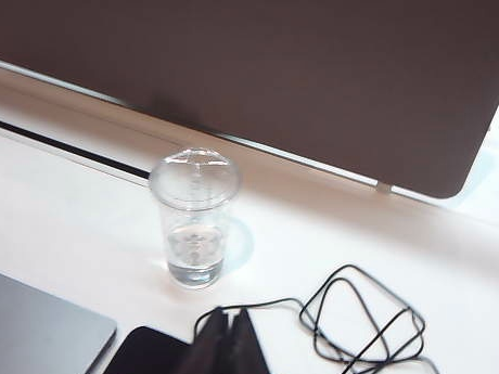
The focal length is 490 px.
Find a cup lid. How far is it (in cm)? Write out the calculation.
Pixel: (194, 179)
Edges: (150, 178), (240, 178)
Size in pixels = 240 − 150 = 90 px
Physical size ≈ 9.2 cm
Distance from the camera = focal length × physical size / size in pixels = 490 × 9.2 / 90 = 50.1 cm
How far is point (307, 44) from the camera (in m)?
0.646
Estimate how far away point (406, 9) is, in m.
0.575
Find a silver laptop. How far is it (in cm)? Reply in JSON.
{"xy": [7, 339], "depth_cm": 48.3}
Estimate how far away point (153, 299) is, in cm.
55.9
